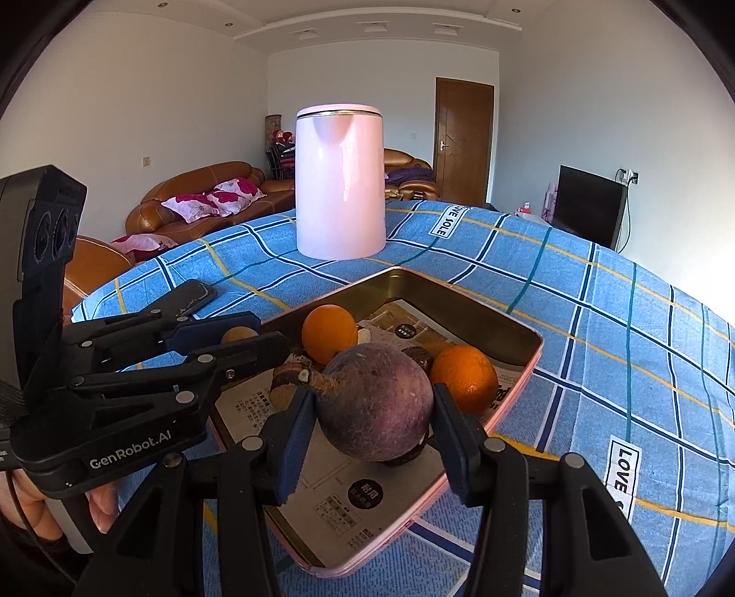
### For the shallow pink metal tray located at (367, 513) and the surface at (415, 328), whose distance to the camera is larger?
The surface at (415, 328), I'd say.

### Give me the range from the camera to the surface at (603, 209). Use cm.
About 109.6 cm from the camera.

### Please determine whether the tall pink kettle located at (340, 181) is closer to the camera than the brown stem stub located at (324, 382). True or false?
False.

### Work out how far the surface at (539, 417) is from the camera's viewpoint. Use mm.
Approximately 167 mm.

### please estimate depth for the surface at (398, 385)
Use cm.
It's roughly 9.6 cm from the lens.

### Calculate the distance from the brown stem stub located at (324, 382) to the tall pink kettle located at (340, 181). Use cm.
roughly 30.6 cm

